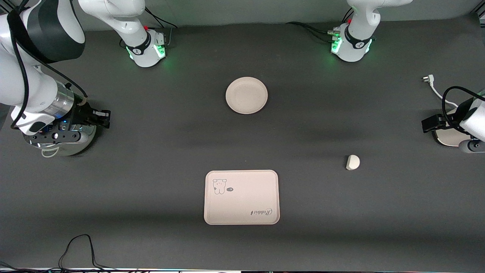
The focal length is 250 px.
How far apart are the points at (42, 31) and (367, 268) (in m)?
1.16
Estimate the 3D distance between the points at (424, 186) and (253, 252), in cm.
73.6
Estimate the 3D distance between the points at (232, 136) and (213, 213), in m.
0.34
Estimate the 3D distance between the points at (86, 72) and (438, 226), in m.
1.72
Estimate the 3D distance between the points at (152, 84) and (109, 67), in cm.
26.3
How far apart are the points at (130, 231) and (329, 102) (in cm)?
102.4
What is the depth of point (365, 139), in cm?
108.0
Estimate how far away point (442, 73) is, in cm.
118.0
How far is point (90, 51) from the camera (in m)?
1.32
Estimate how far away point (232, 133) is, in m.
1.12
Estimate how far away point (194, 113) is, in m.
1.17
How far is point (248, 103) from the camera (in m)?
1.17
